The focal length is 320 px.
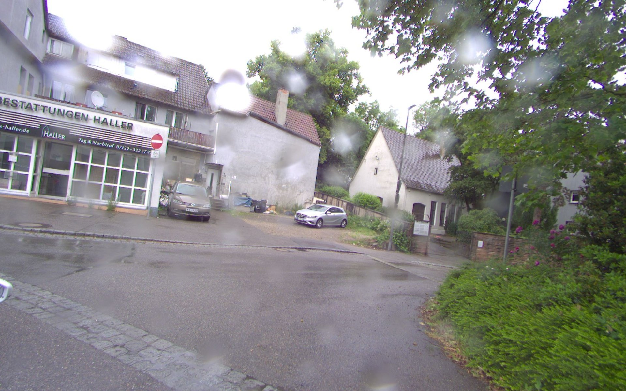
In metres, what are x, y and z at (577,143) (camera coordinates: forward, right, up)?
(5.29, 4.32, 0.97)

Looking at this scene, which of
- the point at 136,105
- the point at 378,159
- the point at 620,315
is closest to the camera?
the point at 620,315

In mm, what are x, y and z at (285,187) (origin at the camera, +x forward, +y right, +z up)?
(27487, -2492, 1370)

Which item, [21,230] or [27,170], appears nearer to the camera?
[21,230]

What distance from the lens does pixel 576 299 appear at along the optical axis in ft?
11.1

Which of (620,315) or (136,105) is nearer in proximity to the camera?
(620,315)

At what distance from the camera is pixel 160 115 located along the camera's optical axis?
23306 mm

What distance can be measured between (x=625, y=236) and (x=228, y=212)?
815 inches

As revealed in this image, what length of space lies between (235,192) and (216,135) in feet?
14.3

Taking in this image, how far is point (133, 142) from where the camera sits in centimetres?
1353

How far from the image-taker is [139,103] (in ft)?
75.0

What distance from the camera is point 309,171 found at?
28.5 m

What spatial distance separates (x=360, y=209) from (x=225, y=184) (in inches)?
416

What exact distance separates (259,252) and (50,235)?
5082 millimetres

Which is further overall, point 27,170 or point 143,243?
point 27,170

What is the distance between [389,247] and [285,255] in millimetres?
9346

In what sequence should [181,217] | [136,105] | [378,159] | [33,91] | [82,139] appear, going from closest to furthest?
1. [82,139]
2. [181,217]
3. [33,91]
4. [136,105]
5. [378,159]

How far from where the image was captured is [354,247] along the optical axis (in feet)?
53.4

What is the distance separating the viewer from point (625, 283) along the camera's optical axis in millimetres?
3575

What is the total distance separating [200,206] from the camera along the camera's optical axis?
49.1ft

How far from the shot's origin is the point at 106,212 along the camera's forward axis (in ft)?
41.4

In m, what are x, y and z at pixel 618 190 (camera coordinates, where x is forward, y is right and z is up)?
(3.91, 3.70, 0.16)

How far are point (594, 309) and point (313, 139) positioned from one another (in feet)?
87.0
